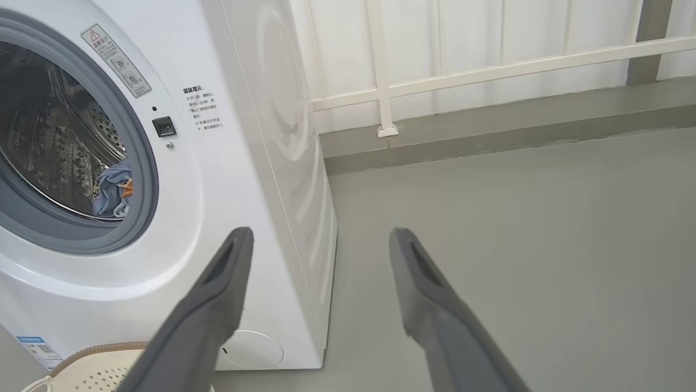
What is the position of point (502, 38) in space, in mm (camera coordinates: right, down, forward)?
(470, -483, 1081)

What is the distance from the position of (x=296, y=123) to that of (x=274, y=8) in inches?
6.82

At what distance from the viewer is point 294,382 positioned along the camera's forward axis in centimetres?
56.6

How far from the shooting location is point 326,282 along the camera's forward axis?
0.651 metres

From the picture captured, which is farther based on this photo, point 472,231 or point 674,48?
point 674,48

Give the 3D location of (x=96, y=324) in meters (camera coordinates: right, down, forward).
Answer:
(-0.413, 0.213, 0.522)

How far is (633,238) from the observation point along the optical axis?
2.385 feet

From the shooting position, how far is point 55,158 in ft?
1.846

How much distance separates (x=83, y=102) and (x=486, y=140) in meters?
1.095

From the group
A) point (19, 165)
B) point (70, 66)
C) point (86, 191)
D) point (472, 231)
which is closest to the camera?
point (70, 66)

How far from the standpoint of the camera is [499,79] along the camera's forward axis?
3.987 ft

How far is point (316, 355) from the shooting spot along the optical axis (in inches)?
21.09

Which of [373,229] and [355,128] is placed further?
[355,128]

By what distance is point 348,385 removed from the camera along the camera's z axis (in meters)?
0.551

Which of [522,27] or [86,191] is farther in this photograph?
[522,27]

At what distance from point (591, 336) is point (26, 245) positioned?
870 mm

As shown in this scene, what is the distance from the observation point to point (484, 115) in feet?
4.057

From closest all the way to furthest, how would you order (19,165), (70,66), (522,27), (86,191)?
(70,66)
(19,165)
(86,191)
(522,27)

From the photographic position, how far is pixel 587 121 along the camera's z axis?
1.093 metres

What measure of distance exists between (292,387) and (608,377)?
45.5cm

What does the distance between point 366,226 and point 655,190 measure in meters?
0.669

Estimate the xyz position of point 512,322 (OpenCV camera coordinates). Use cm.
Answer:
(27.0, 20.9, 60.9)

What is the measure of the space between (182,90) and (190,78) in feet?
0.052
